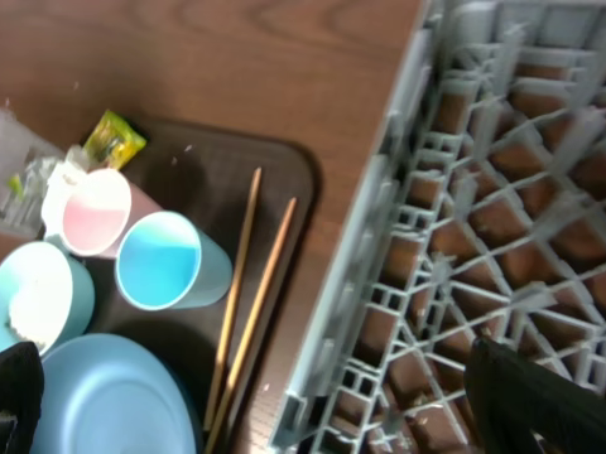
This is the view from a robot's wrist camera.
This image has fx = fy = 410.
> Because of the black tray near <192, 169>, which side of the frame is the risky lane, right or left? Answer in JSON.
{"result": "left"}
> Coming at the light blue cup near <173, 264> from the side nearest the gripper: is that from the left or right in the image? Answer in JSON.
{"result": "right"}
